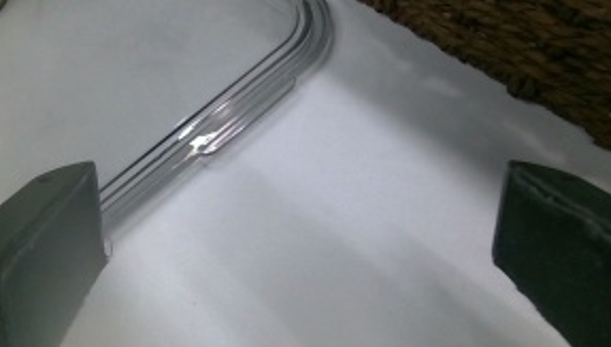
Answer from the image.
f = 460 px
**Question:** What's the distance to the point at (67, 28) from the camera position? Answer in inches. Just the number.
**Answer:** 7.3

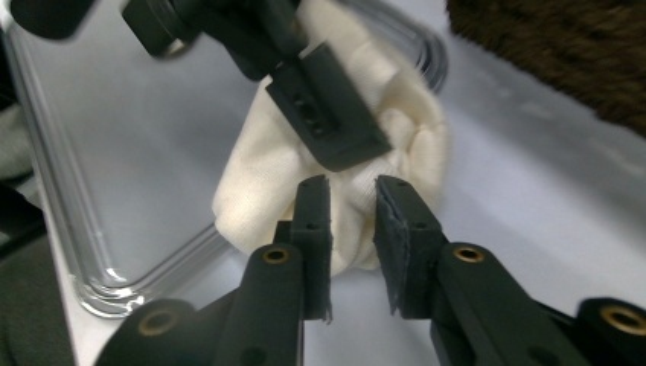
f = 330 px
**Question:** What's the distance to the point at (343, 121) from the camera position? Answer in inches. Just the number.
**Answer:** 3.5

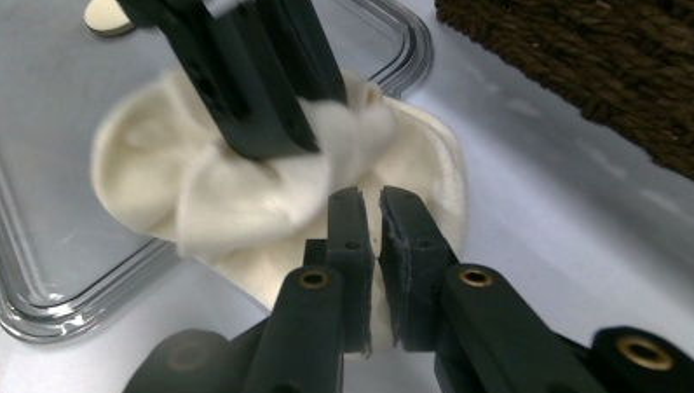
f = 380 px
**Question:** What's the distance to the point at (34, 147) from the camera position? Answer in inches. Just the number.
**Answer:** 6.6

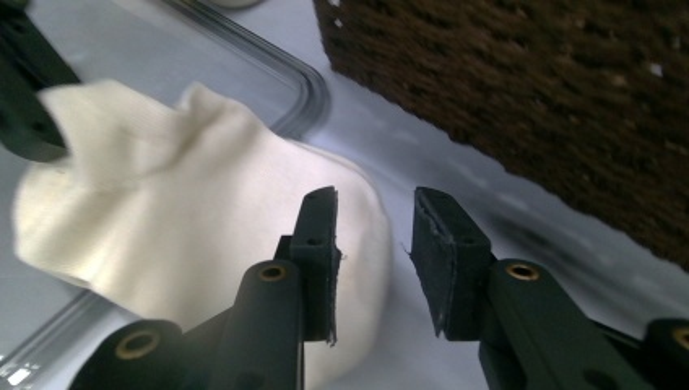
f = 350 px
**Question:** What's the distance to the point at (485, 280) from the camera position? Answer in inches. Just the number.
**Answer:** 2.8

